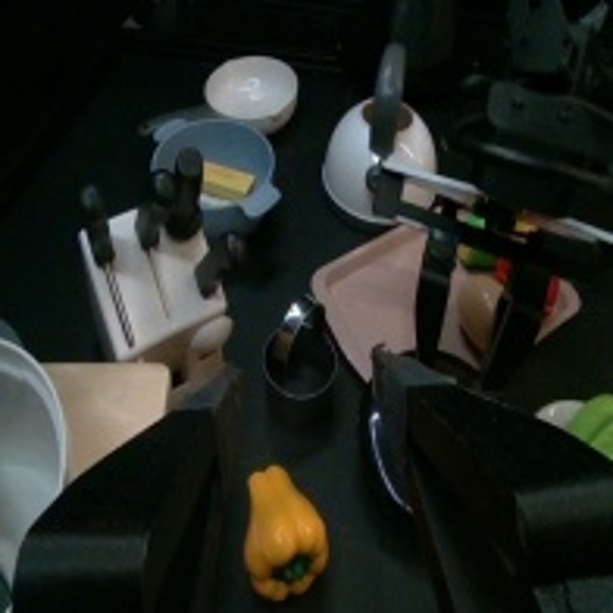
Between pixel (279, 7) and pixel (289, 573), the one closer to the camera is pixel (289, 573).
Pixel (10, 414) has a depth from the camera of 230 mm.
Depth comparison of pixel (373, 289) and pixel (308, 35): the farther is pixel (308, 35).
The z-distance from the camera to pixel (189, 326) is 307 mm.
